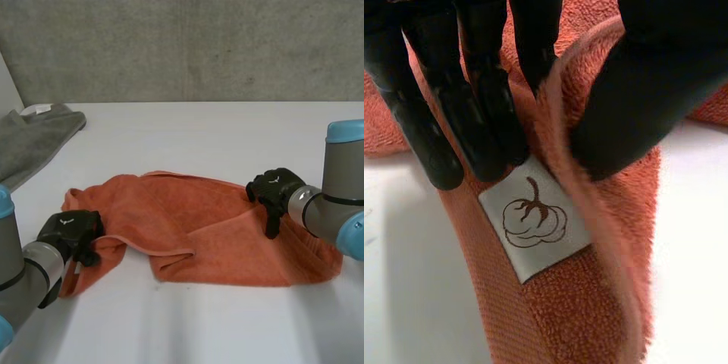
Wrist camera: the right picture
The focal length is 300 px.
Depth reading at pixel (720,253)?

roughly 13.8 cm

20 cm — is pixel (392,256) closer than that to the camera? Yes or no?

yes

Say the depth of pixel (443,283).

roughly 11.7 cm

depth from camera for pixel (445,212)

roughly 14.5 cm

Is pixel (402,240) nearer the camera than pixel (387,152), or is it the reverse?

pixel (402,240)

